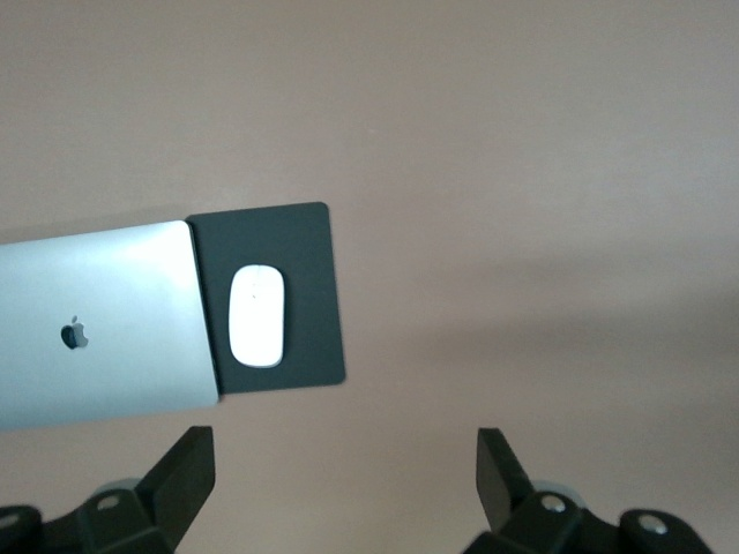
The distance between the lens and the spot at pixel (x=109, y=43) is 475 mm.
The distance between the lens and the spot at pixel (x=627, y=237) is 493 mm.
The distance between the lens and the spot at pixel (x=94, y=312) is 494 mm.
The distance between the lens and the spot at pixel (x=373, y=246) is 495 mm.
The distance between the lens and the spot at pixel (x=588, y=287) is 499 mm.
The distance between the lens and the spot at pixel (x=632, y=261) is 495 mm.
